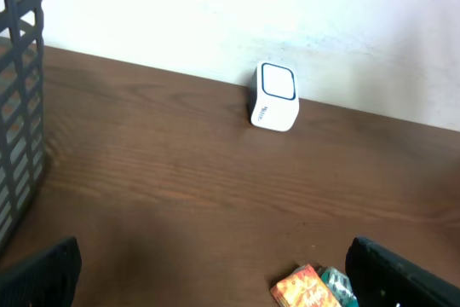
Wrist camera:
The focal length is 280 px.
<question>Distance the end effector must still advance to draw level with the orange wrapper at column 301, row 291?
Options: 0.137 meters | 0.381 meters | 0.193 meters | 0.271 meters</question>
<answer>0.137 meters</answer>
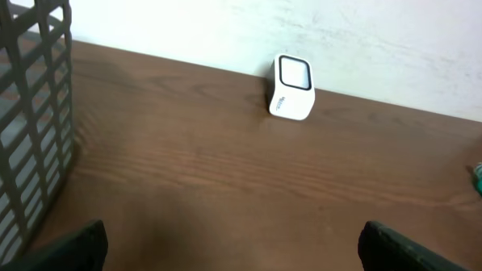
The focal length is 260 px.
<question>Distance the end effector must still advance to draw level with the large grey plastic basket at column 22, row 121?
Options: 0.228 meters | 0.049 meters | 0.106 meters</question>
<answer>0.106 meters</answer>
